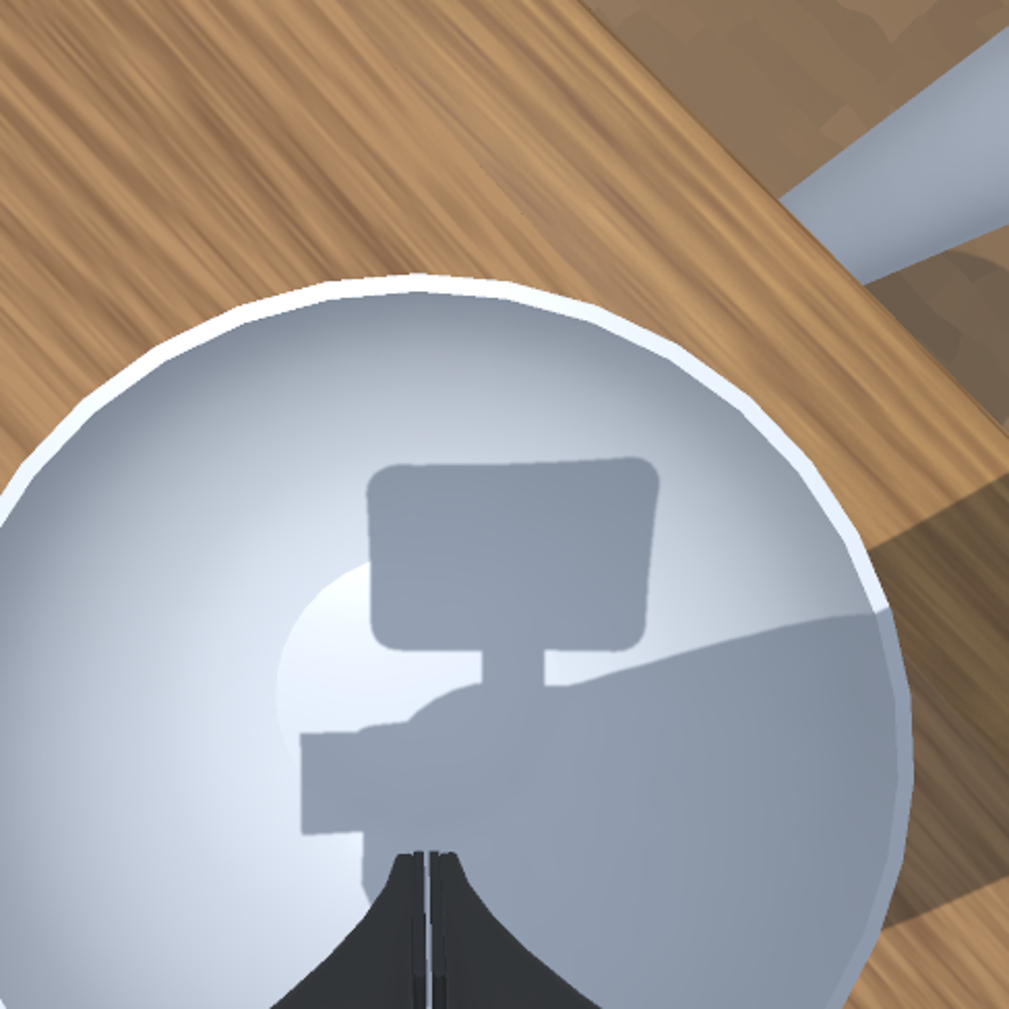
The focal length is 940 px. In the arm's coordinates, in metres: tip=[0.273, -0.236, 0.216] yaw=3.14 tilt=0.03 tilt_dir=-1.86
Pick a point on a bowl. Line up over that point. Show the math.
Bowl: at (408, 673)
Going straight down, the gripper lands at: (418, 682)
Gap right in the image: about -0.002 m
Gap up in the image: about 0.003 m
Image right, in the arm's axes = (cos(yaw), sin(yaw)) = (cos(3.14), sin(3.14)) = (-1.000, 0.002)
Image up, in the arm's axes = (-sin(yaw), cos(yaw)) = (-0.002, -1.000)
Move = gap right * image right + gap up * image up = -0.002 * (-1.000, 0.002) + 0.003 * (-0.002, -1.000) = (0.002, -0.003) m
Goal = tip + move = (0.273, -0.236) + (0.002, -0.003) = (0.275, -0.239) m
Distance to move = sqrt(0.002^2 + (-0.003)^2) = 0.004 m
Lined up to begin with (within 0.02 m)? 0.004 < 0.02, so yes
